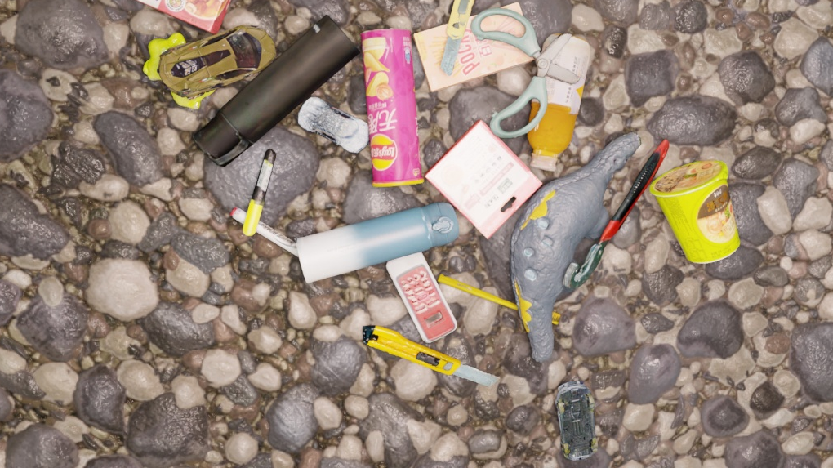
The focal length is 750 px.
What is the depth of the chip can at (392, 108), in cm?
102.8
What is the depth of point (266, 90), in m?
0.97
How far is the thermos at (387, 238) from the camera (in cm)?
103.0
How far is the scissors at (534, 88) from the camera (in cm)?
102.7
